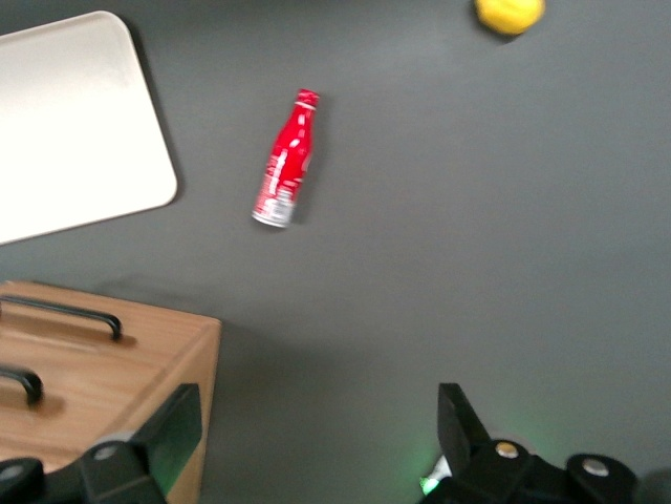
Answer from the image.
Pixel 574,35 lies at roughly 54.6 centimeters from the camera.
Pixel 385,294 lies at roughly 62.8 centimeters from the camera.
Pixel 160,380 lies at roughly 45.1 centimeters from the camera.
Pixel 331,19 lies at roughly 54.1 centimeters from the camera.
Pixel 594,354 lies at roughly 65.3 centimeters from the camera.
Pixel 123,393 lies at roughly 41.7 centimeters from the camera.
